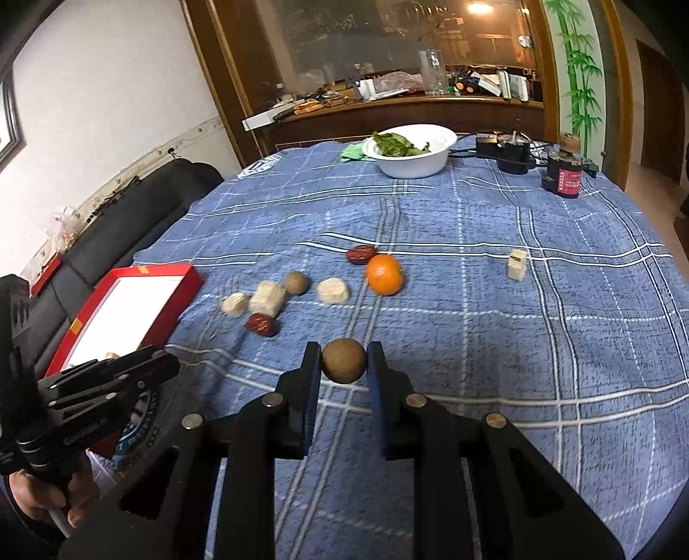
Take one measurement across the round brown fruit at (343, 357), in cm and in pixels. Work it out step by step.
Actual size ≈ 2.0 cm
Endpoints: (343, 337), (343, 384)
Size in the image = 384 - 337 = 47 px
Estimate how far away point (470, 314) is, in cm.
17.1
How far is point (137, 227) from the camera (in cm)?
89.6
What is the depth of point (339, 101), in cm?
74.1
